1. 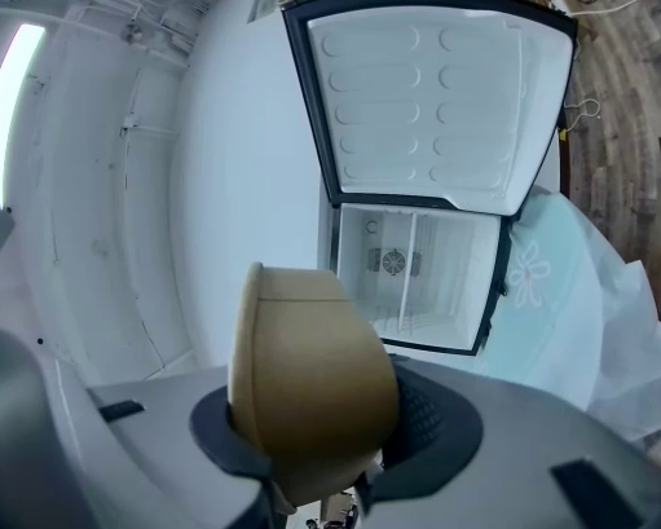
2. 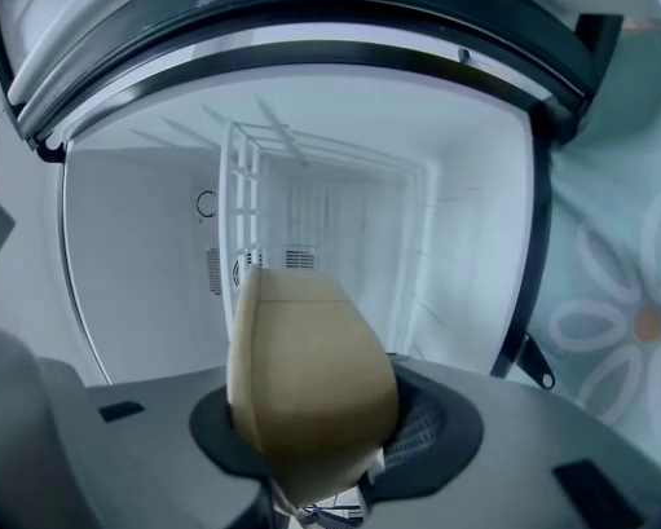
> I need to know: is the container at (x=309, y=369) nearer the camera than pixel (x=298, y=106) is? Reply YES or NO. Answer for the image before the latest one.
YES
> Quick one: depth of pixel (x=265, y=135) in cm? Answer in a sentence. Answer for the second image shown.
The z-distance from the camera to pixel (x=265, y=135) is 15.2 cm.
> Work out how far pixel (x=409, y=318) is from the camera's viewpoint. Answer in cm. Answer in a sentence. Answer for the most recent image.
From the lens, pixel (x=409, y=318) is about 28.1 cm away.
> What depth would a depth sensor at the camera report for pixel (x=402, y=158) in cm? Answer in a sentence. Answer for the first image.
The distance from the camera to pixel (x=402, y=158) comes out to 33.2 cm.
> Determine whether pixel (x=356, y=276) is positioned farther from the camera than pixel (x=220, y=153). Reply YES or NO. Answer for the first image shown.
NO
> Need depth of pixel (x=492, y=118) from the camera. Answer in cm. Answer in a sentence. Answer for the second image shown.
The camera is separated from pixel (x=492, y=118) by 8.7 cm.
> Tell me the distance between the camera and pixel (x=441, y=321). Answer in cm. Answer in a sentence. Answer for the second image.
From where the picture was taken, pixel (x=441, y=321) is about 19.2 cm away.
